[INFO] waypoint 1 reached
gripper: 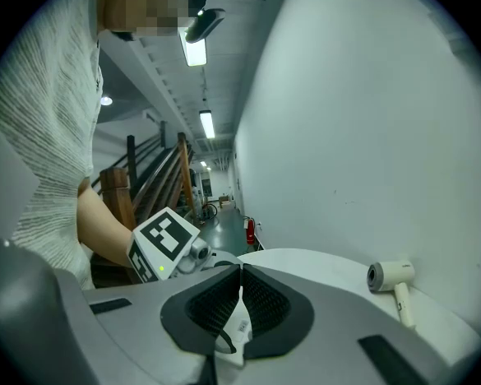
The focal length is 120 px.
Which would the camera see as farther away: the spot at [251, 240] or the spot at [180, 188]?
the spot at [180, 188]

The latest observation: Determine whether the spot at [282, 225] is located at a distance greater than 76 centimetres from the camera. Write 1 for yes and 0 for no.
1

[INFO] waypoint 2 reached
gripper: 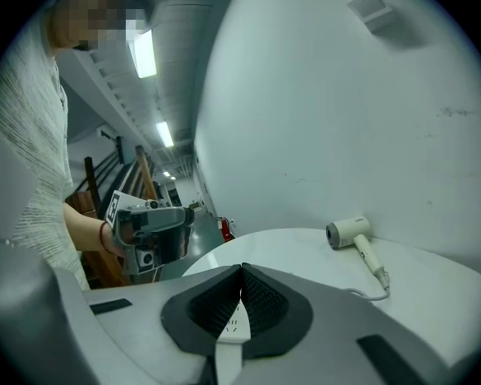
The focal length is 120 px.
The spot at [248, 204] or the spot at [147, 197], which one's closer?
the spot at [248, 204]

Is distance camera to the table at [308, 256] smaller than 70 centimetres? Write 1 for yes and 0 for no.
1

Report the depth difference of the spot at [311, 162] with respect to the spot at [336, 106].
14.2 centimetres

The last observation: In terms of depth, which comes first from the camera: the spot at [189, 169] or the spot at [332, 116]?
the spot at [332, 116]

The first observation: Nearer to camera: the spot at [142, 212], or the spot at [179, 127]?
the spot at [142, 212]

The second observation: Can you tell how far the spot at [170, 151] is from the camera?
312.5 centimetres

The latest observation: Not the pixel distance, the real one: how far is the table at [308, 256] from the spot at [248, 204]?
75.5 centimetres

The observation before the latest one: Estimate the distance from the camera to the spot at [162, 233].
12.7 centimetres

